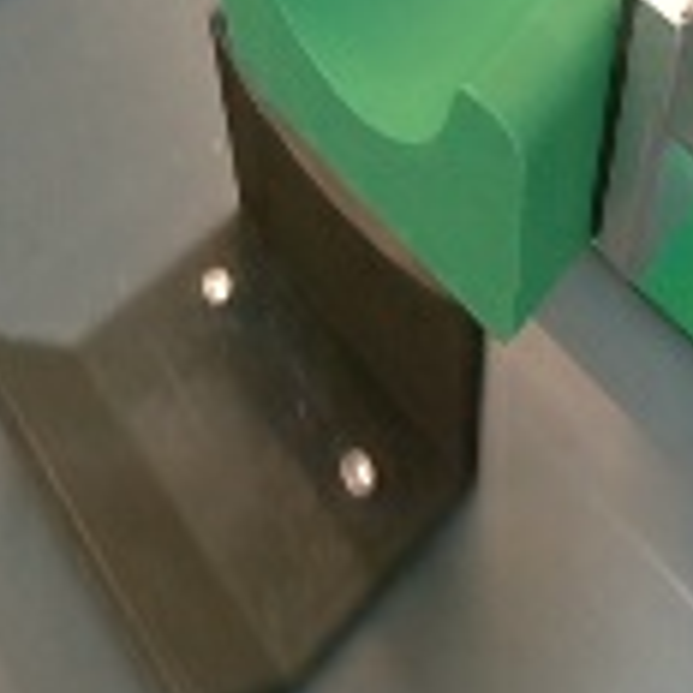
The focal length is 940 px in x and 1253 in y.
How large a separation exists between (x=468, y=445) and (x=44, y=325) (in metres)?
0.156

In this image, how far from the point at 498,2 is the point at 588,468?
0.603ft

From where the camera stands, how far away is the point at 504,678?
27.2cm

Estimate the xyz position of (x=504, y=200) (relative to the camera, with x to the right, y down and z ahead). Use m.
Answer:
(0.020, -0.014, 0.113)

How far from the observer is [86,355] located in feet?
1.063

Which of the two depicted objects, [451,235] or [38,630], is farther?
[38,630]

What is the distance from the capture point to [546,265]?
125 millimetres

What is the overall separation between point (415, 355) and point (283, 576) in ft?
0.203

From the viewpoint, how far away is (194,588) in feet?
0.893

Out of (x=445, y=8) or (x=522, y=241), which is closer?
(x=522, y=241)

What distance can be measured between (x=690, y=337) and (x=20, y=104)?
0.900 feet

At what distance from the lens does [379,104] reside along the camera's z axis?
0.436 feet

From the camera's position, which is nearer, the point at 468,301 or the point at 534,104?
the point at 534,104

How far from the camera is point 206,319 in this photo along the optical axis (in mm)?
328

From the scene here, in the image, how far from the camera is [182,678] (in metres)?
0.242

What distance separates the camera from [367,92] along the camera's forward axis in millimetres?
134

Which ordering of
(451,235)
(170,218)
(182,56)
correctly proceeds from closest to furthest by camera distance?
(451,235) < (170,218) < (182,56)

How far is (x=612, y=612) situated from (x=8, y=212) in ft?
0.804

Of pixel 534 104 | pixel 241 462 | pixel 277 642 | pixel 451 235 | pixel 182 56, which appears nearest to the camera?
pixel 534 104

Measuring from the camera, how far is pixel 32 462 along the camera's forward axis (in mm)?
272

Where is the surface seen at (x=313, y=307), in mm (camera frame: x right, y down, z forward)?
(-11, -11, 327)

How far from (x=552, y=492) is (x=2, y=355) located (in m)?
0.172

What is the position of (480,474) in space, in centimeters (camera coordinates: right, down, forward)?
(4.4, 3.1, 30.1)
